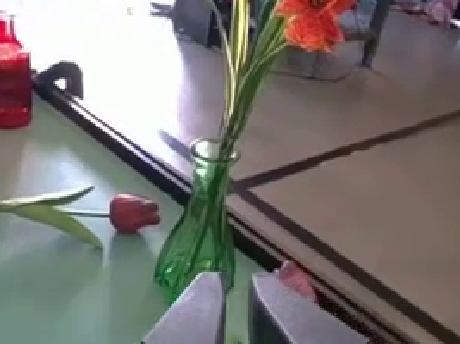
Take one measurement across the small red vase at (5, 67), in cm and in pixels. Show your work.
True size ≈ 13.2 cm
Opposite edges: (5, 12), (5, 128)
Apparent size = 128 - 12 = 116 px
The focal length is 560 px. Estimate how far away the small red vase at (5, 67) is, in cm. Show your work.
Distance = focal length * true size / apparent size = 560 * 13.2 / 116 = 63.7 cm
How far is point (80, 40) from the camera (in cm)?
352.2
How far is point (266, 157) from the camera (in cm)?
252.0
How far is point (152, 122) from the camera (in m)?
2.672
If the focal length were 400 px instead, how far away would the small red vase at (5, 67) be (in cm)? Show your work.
Distance = focal length * true size / apparent size = 400 * 13.2 / 116 = 45.5 cm
